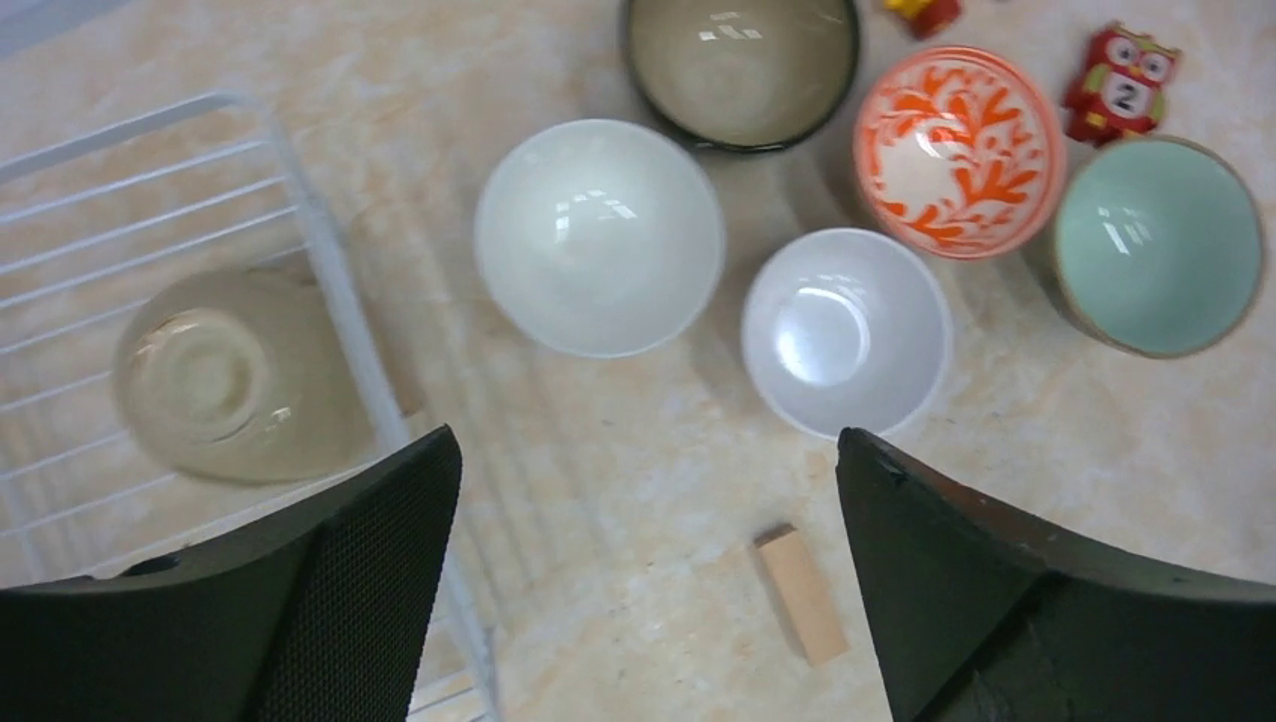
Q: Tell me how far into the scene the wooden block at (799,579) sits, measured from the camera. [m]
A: ~0.365 metres
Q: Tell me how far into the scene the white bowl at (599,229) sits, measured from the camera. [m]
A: ~0.360 metres
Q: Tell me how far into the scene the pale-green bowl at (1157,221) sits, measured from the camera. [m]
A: ~0.373 metres
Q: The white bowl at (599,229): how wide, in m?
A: ~0.120 metres
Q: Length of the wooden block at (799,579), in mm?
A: ~79 millimetres
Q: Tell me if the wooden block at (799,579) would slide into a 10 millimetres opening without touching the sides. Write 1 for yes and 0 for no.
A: 0
